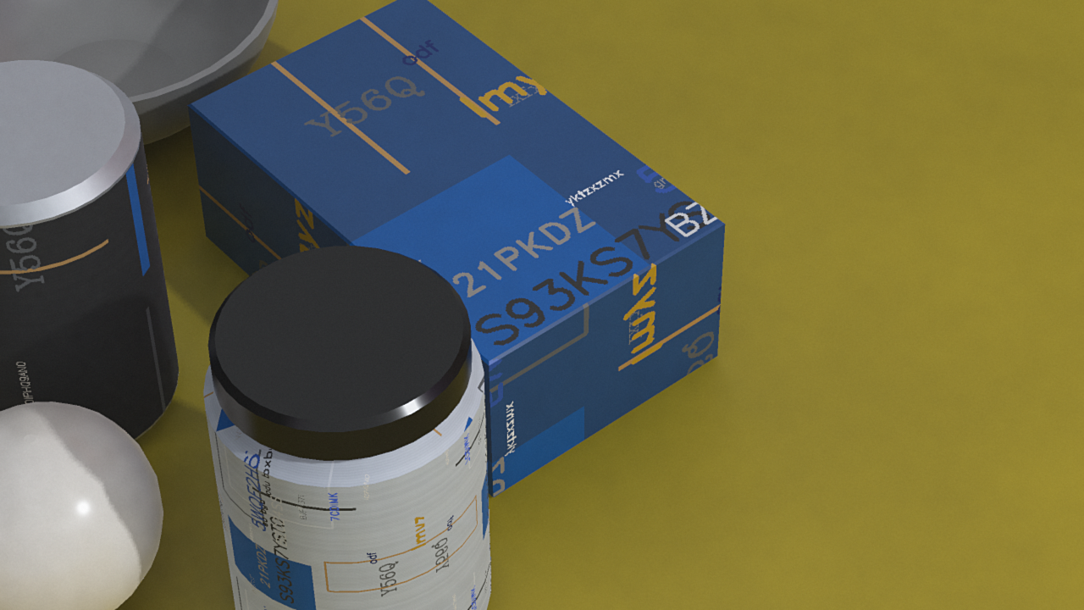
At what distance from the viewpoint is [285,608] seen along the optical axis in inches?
27.23

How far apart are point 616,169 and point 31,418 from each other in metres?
0.20

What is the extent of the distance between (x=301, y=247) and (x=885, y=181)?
214 mm

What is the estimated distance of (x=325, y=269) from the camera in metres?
0.68

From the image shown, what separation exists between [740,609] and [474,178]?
16.1 cm

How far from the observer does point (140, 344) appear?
76.1 centimetres

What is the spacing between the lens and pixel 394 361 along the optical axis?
654 mm

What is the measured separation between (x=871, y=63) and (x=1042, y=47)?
0.07 m

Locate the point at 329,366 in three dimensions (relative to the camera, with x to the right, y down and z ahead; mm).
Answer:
(-56, 16, 653)

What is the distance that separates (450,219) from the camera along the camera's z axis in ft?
2.53

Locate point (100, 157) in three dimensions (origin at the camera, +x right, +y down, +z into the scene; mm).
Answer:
(-128, -43, 718)

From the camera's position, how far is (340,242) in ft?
2.52

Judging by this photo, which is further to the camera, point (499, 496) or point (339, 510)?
point (499, 496)

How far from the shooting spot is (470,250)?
2.498ft

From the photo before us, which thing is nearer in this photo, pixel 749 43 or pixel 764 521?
pixel 764 521

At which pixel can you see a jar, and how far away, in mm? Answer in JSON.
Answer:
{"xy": [350, 436], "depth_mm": 640}

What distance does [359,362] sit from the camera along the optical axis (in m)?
0.65
